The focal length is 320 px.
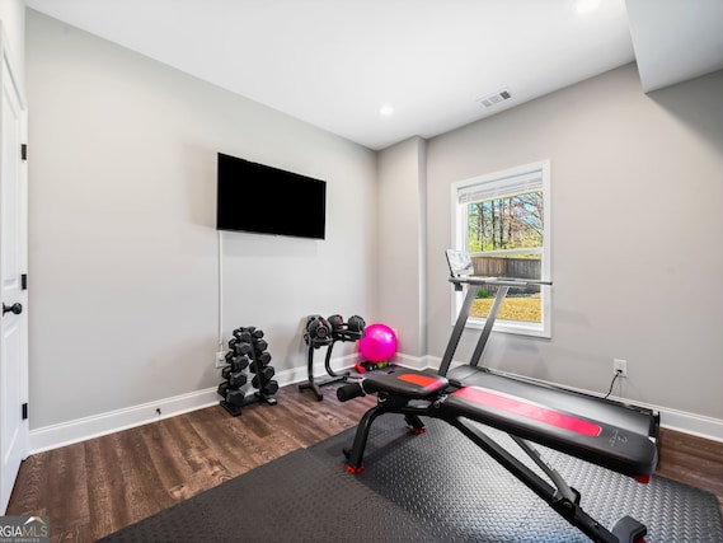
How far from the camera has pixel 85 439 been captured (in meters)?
2.22

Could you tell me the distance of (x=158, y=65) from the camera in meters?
2.59

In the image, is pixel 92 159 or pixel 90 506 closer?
pixel 90 506

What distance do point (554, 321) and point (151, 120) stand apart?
12.2 feet

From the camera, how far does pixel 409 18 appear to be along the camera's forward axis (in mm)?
2066

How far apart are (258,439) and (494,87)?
3.39 metres

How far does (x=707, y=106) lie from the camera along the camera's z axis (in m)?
2.13

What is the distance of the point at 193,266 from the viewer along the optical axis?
2729 mm

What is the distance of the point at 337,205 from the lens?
12.4 ft

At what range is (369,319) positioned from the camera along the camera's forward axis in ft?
13.5

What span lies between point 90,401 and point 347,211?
282 centimetres

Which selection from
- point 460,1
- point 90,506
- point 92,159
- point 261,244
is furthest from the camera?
point 261,244

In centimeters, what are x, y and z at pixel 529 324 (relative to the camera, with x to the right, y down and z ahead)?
(165, 52, 306)

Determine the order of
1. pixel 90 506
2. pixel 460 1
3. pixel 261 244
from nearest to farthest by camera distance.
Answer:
pixel 90 506
pixel 460 1
pixel 261 244

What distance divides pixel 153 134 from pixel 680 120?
3.93m

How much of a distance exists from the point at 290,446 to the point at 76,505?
1035mm

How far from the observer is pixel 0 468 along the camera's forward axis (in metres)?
1.40

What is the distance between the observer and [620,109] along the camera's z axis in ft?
8.08

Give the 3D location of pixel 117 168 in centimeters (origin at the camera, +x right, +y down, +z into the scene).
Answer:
(-175, -74, 239)

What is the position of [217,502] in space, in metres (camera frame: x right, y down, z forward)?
(-0.69, 1.12, 1.58)

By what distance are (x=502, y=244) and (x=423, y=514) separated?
2571 mm

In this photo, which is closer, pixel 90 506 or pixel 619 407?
pixel 90 506
